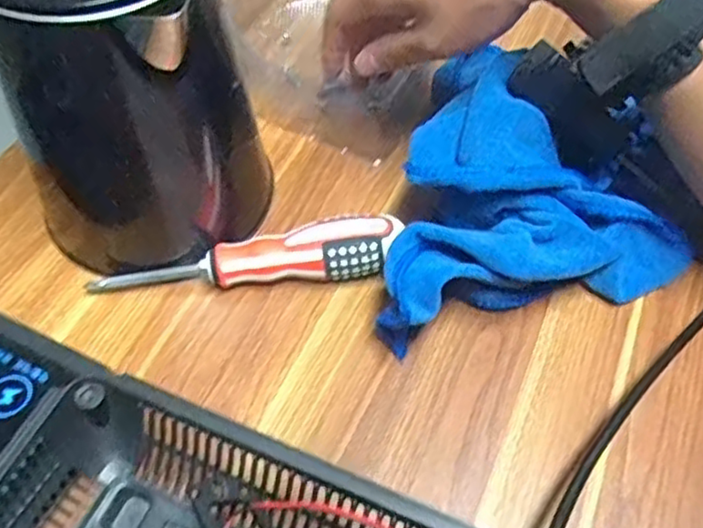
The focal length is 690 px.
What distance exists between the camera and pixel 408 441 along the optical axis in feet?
1.167

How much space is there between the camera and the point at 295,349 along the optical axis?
38.6 centimetres

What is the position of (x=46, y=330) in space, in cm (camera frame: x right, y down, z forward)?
(-17.6, 3.8, 39.5)

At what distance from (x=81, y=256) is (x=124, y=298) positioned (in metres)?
0.039

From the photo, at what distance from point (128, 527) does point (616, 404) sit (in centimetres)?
26.0

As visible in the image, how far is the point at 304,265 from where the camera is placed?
1.288 ft

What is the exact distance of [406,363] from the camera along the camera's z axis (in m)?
0.381

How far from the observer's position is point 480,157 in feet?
1.204

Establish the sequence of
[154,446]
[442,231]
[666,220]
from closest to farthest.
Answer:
[154,446] < [442,231] < [666,220]

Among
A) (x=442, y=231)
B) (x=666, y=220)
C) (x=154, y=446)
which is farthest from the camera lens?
(x=666, y=220)

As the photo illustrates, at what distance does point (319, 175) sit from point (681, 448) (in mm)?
273

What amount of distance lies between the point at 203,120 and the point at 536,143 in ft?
0.608

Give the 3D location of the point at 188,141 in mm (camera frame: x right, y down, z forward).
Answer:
(-92, -69, 387)

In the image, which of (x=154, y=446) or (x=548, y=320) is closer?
(x=154, y=446)

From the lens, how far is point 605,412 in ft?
1.221

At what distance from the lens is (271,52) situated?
1.857 ft

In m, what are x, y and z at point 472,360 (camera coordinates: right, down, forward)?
(0.068, 0.054, 0.385)

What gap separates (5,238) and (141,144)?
121 millimetres

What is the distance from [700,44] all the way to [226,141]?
0.838 feet

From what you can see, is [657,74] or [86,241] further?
[86,241]

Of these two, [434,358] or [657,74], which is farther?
[434,358]

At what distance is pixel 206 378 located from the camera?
0.377 meters

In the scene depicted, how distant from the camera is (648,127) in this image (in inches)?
14.64
